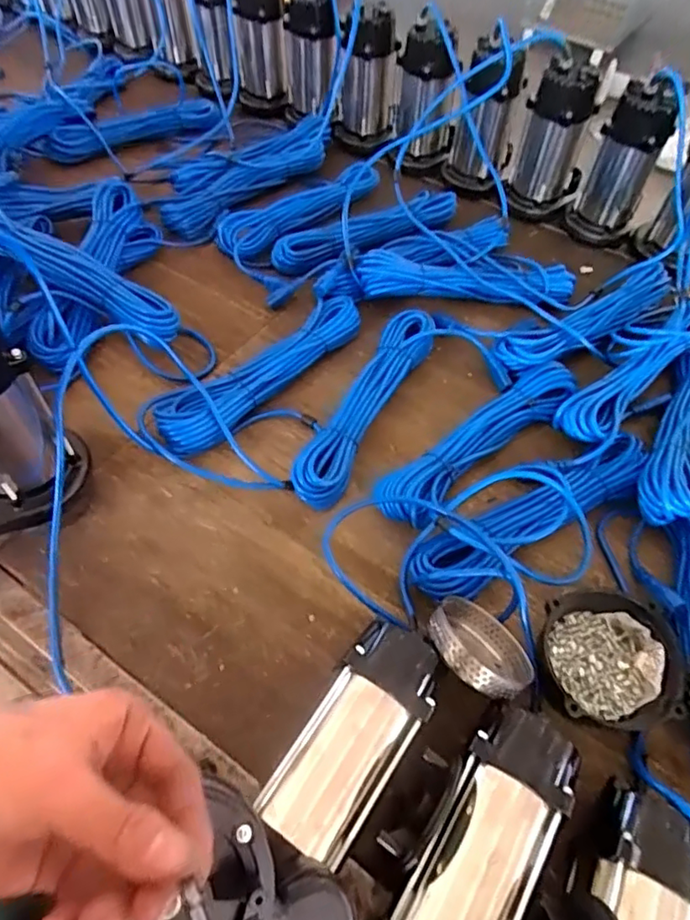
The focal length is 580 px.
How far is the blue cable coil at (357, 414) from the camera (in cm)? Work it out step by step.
Edges: (420, 310), (304, 501)
True span ≈ 29.3 cm
Apparent span = √((420 - 304)² + (501 - 310)²) = 223 px
Distance from the camera = focal length × true span / apparent span = 580 × 29.3 / 223 = 76.2 cm
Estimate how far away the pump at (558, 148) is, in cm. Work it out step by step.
Edges: (573, 58), (535, 220)
True span ≈ 28.9 cm
Apparent span = √((573 - 535)² + (220 - 58)²) = 166 px
Distance from the camera = focal length × true span / apparent span = 580 × 28.9 / 166 = 101.0 cm
